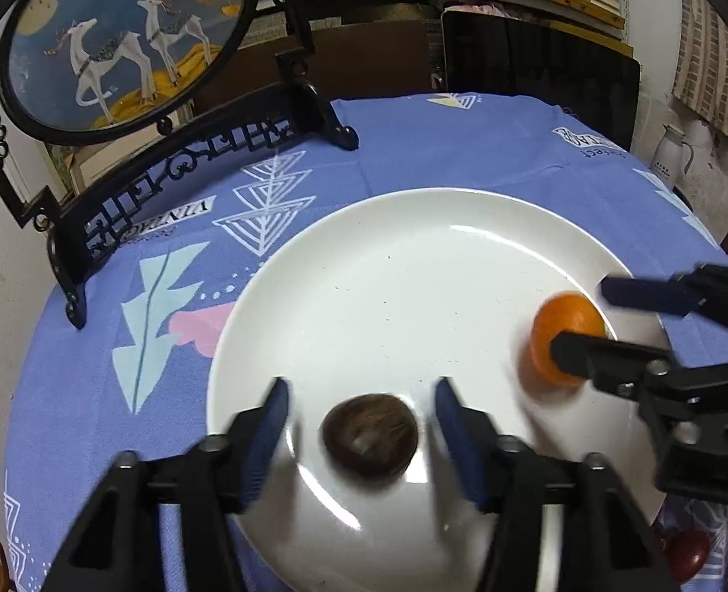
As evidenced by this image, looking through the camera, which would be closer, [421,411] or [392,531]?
[392,531]

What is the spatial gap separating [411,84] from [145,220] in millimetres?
959

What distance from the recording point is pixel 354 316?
7.05 inches

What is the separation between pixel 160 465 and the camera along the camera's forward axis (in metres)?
0.065

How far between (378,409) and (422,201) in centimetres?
14.5

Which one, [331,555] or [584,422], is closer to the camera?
[331,555]

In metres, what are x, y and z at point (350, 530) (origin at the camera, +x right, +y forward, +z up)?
(-0.006, 0.106, -0.102)

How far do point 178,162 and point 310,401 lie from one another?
1.015ft

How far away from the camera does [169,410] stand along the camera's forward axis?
15.8 cm

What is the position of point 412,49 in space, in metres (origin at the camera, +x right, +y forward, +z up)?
(0.162, 0.781, 0.825)

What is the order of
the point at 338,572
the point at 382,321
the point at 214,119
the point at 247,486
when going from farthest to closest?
the point at 214,119 > the point at 382,321 > the point at 338,572 > the point at 247,486

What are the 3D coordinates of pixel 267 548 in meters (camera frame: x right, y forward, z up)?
(-0.037, 0.084, -0.095)

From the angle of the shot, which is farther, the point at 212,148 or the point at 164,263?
the point at 212,148

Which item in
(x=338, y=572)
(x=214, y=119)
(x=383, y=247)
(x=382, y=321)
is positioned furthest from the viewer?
(x=214, y=119)

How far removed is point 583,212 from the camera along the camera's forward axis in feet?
0.752

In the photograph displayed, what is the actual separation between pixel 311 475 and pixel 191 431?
82 millimetres

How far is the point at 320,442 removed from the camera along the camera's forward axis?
0.442 ft

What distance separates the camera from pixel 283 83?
1.001 feet

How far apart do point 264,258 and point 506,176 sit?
0.244 meters

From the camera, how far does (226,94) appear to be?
2.666 feet

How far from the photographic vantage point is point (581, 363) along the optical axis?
0.091m

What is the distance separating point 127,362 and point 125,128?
236 mm

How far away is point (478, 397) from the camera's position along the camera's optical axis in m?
0.142
